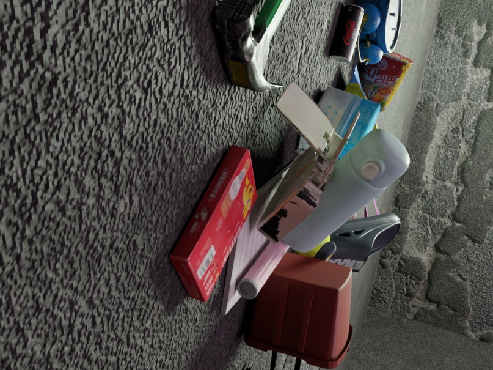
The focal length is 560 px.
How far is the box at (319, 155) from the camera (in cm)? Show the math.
Opposite edges: (318, 107), (259, 231)
True size ≈ 16.1 cm
Size in the image = √((318 - 259)² + (231 - 107)²) = 137 px
Depth = focal length × true size / size in the image = 560 × 16.1 / 137 = 65.8 cm
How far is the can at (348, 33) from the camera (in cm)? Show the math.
Opposite edges: (354, 4), (339, 60)
True size ≈ 8.8 cm
Size in the image = √((354 - 339)² + (60 - 4)²) = 58 px
Depth = focal length × true size / size in the image = 560 × 8.8 / 58 = 85.0 cm
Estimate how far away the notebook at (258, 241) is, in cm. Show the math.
Opposite edges: (289, 163), (223, 315)
True size ≈ 21.7 cm
Size in the image = √((289 - 223)² + (315 - 163)²) = 166 px
Depth = focal length × true size / size in the image = 560 × 21.7 / 166 = 73.2 cm
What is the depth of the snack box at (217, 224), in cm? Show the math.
Opposite edges: (249, 151), (184, 287)
True size ≈ 14.9 cm
Size in the image = √((249 - 184)² + (287 - 151)²) = 151 px
Depth = focal length × true size / size in the image = 560 × 14.9 / 151 = 55.3 cm
